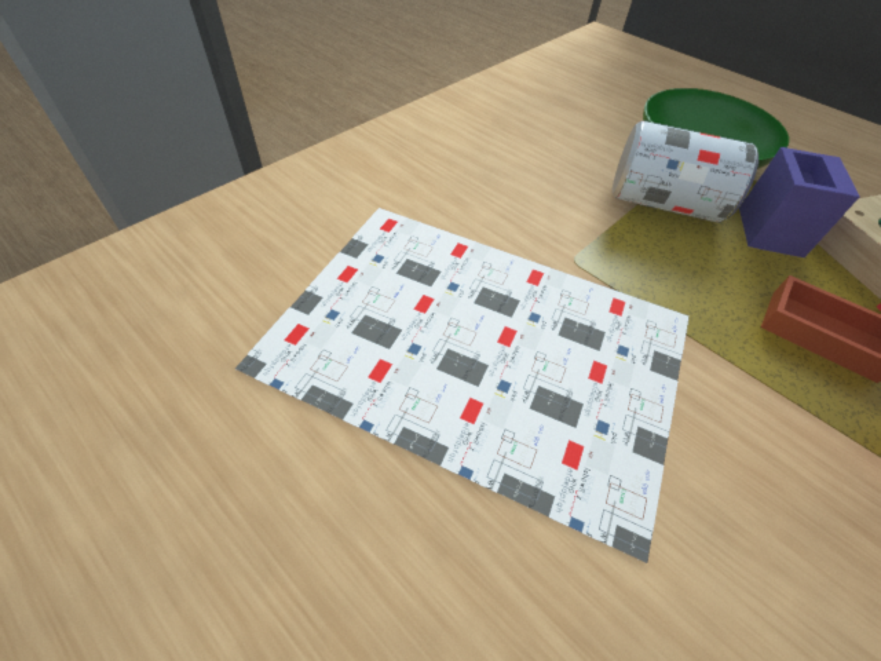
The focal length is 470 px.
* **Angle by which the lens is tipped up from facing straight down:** 38 degrees
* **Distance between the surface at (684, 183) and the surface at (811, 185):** 98 millimeters
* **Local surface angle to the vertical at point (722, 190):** 17 degrees
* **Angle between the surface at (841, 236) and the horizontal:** 90 degrees
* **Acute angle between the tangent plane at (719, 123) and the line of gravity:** 55 degrees
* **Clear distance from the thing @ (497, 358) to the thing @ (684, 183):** 112 millimeters
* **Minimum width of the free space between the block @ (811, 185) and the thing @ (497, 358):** 129 millimeters
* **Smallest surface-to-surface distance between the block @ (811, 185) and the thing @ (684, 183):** 22 millimeters
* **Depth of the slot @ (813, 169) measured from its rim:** 16 millimeters
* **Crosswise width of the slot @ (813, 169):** 26 millimeters
